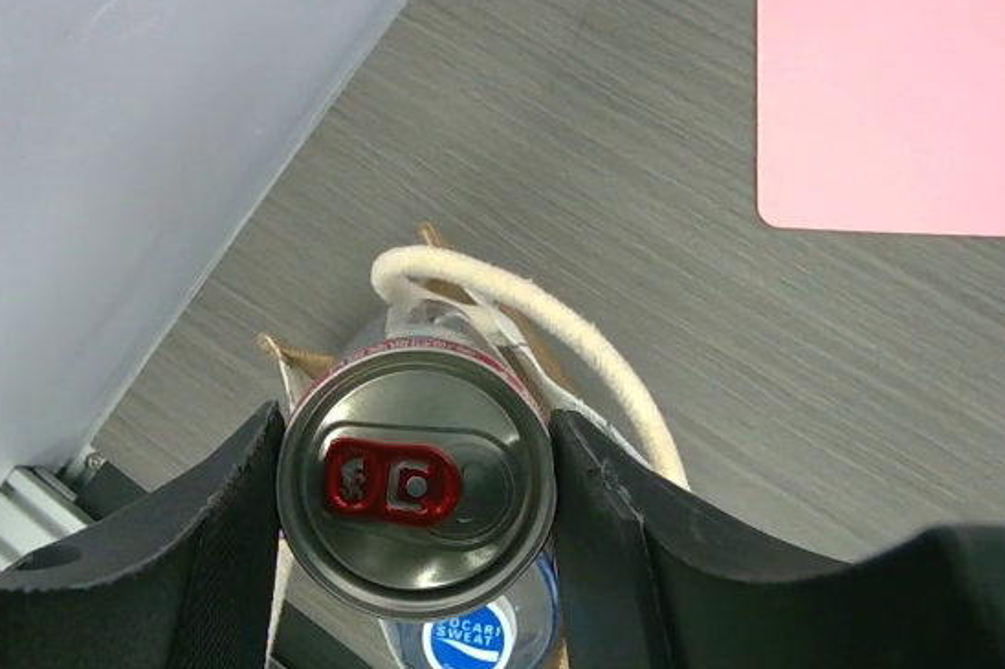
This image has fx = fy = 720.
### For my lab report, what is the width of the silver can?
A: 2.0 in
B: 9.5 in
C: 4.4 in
A

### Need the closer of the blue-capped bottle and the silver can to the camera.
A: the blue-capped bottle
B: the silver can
B

